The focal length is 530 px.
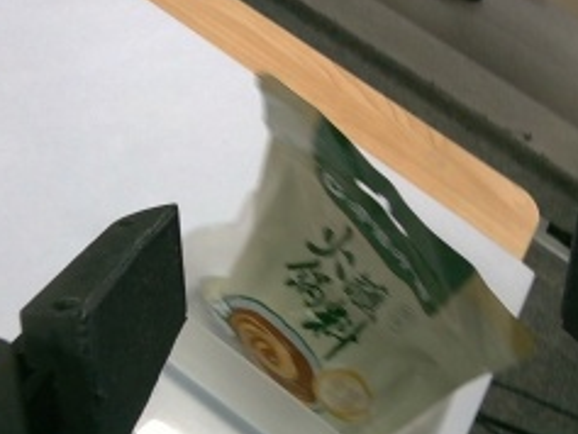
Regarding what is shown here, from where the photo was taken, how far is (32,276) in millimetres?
299

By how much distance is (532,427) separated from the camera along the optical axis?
100.7 cm

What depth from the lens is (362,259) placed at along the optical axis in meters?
0.22

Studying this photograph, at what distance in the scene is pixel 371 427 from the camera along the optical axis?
23.9 centimetres

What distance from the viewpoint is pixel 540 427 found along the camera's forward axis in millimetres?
1009

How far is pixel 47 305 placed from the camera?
6.8cm

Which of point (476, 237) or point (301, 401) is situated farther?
point (476, 237)

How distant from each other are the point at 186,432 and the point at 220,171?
0.546 feet

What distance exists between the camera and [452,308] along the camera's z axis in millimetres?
179

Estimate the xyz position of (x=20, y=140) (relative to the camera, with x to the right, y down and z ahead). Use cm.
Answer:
(-16.8, -4.9, 34.4)

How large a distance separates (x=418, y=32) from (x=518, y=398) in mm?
1041

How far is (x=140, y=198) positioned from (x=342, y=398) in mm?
179

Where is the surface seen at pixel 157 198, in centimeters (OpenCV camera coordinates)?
(-8.2, -1.2, 34.2)

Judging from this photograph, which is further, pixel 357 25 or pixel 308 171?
pixel 357 25

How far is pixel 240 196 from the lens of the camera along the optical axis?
1.167 feet

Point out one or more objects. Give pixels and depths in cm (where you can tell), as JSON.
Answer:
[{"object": "green-and-white pouch", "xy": [349, 276], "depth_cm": 22.5}, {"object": "clear plastic container", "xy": [215, 423]}]

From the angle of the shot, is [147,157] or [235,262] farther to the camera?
[147,157]

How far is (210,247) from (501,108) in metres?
1.35
